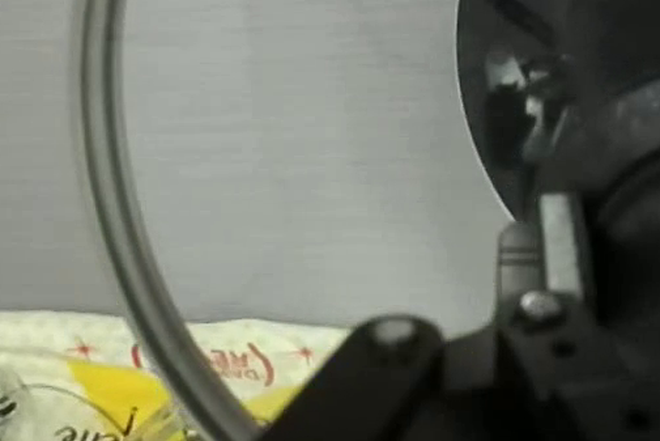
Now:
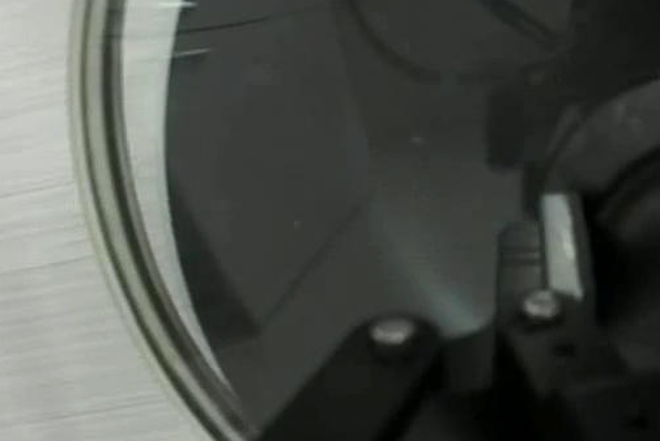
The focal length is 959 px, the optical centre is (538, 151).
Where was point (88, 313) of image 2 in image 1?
[351, 91]
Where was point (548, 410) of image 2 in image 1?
on the gripper
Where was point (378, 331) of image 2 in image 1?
on the gripper
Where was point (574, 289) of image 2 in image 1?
on the gripper
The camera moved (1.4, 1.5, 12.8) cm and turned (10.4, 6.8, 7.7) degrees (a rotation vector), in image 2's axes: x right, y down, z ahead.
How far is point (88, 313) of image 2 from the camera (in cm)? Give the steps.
Same point in image 1: (351, 91)
Lens distortion: small
Corrected for the turn = (351, 91) rotated by (-10.4, -6.8, -7.7) degrees = (233, 301)
Shift in x = 233 − 88 = 145 px
Pixels from centre = 233 − 538 = -305 px
Depth = (focal length × move right − pixels from centre × move ahead) / shift = (959 × 1.4 − (-305) × 12.8) / 145 = (1342.6 − (-3904)) / 145 = 5246.6 / 145 = 36.2 cm
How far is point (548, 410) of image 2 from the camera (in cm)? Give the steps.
Same point in image 1: it moves with the camera, so can't triangulate
Estimated depth ≈ 10.6 cm
